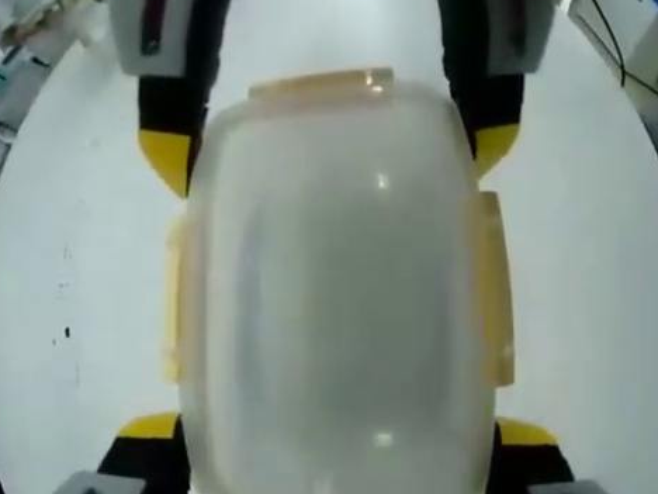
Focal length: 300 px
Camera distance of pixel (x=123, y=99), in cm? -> Pixel (x=123, y=99) lies at roughly 26.1 centimeters from the camera.
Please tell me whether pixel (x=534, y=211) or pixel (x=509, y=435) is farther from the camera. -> Ranking pixel (x=534, y=211) and pixel (x=509, y=435) by depth, the farther comes out as pixel (x=534, y=211).
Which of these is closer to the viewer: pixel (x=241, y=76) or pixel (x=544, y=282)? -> Weighing pixel (x=241, y=76) against pixel (x=544, y=282) for camera distance, the nearer is pixel (x=544, y=282).
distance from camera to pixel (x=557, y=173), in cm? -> From where the picture was taken, pixel (x=557, y=173) is about 15.7 centimeters away.
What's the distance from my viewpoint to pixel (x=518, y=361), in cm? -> The z-distance from the camera to pixel (x=518, y=361) is 13.2 centimeters.
